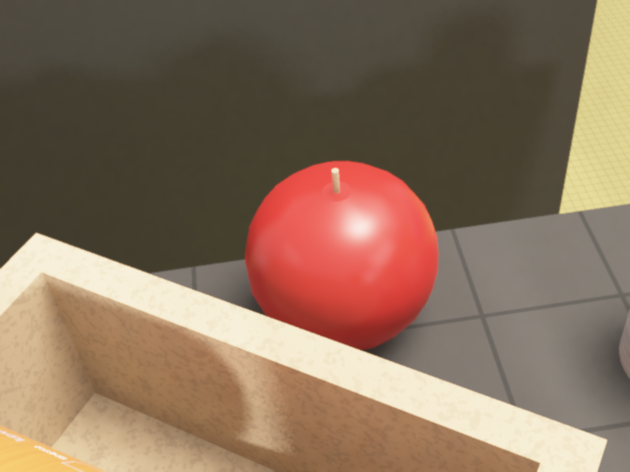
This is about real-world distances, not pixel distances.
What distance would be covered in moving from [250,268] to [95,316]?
62mm

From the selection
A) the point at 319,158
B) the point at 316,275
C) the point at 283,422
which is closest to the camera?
the point at 283,422

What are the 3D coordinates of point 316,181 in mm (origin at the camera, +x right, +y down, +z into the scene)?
(1, -20, 325)

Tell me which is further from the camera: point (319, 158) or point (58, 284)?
point (319, 158)

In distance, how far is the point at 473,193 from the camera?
0.811 metres

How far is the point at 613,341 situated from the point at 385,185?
114mm

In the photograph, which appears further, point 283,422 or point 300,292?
point 300,292

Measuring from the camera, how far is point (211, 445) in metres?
0.324

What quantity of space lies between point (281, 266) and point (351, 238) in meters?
0.028

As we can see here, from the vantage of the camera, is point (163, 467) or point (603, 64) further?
point (603, 64)

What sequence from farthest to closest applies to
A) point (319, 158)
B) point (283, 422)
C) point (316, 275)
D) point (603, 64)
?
point (603, 64)
point (319, 158)
point (316, 275)
point (283, 422)

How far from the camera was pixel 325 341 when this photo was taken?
0.264 meters

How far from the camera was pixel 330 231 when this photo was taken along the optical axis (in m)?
0.309

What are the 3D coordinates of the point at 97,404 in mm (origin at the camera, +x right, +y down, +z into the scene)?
(-85, 66, 341)

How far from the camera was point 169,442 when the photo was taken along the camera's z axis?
32.7cm

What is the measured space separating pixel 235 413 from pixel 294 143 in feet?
1.524

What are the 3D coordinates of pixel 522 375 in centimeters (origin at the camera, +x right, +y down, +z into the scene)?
(8.1, 5.5, 34.0)

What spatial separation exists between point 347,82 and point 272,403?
0.461 m

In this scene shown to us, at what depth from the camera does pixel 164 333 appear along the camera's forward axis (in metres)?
0.282

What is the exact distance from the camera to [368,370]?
0.840 feet

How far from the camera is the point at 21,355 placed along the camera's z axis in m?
0.297

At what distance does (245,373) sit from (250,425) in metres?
0.033

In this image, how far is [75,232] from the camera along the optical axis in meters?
0.780
